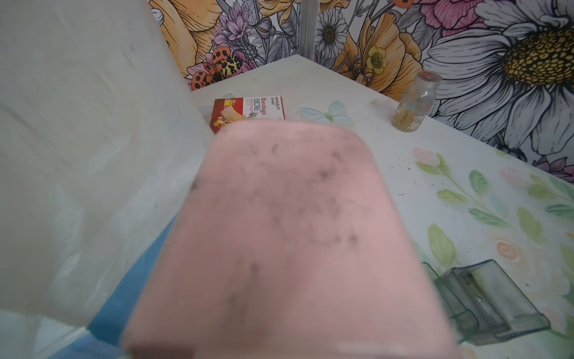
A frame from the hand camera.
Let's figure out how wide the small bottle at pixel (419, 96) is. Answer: approx. 50 millimeters
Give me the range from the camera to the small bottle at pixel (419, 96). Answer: approx. 354 millimeters
